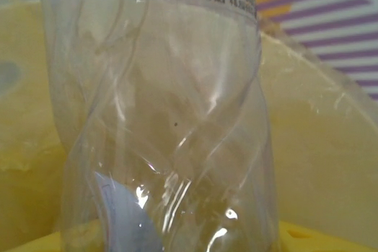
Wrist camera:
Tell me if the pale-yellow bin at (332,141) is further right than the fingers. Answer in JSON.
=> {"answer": true}
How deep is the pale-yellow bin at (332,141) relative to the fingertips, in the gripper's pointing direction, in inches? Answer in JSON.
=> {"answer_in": 2.9}
